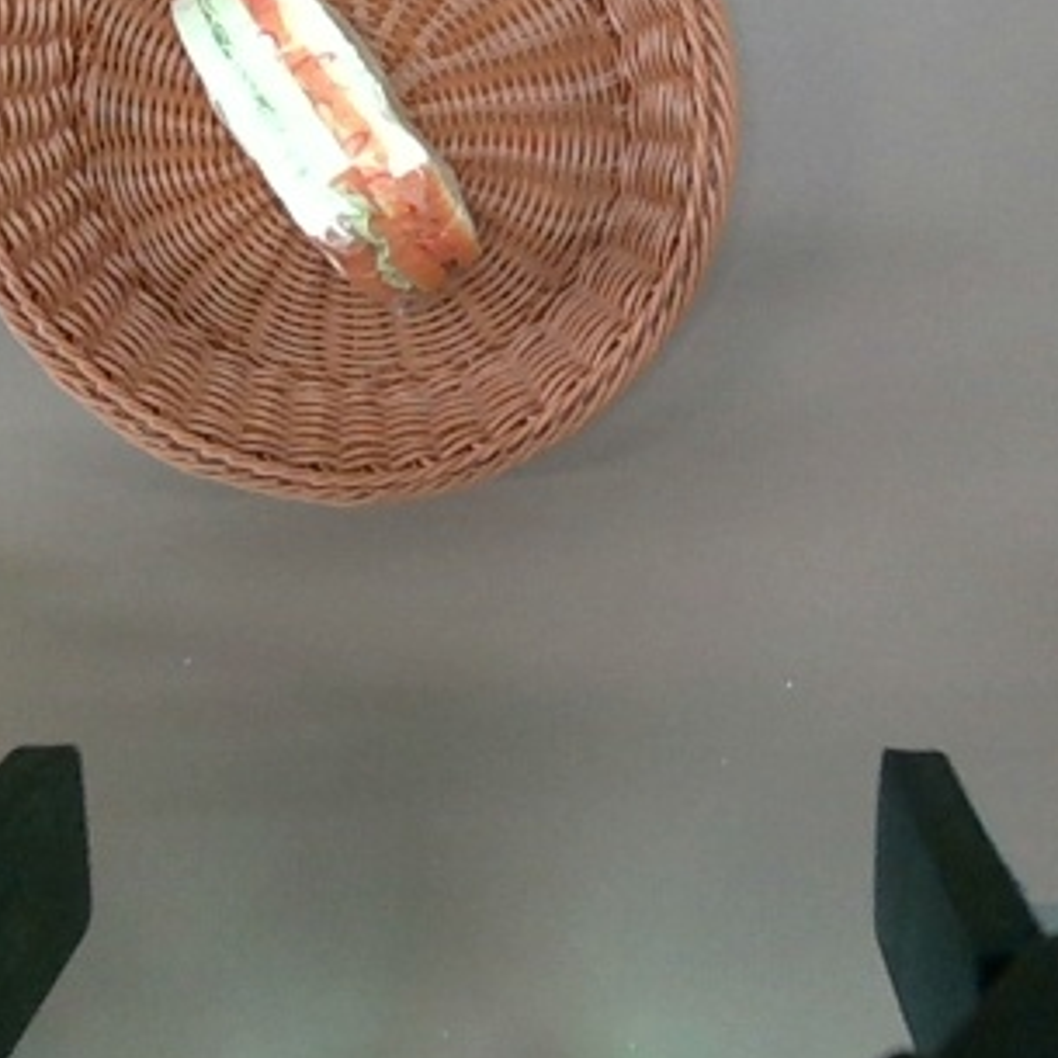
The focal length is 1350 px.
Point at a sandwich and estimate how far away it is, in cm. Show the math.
Location: (324, 112)
Edge pixels: (257, 166), (379, 80)
Apparent size = √((379 − 257)² + (166 − 80)²) = 149 px
Real size ≈ 5.0 cm
Depth = focal length × real size ÷ apparent size = 1350 × 5.0 ÷ 149 = 45.3 cm
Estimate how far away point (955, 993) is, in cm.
11.6
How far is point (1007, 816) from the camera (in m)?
0.646
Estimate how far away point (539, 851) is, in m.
0.642
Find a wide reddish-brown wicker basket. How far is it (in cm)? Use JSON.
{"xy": [515, 362], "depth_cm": 54.9}
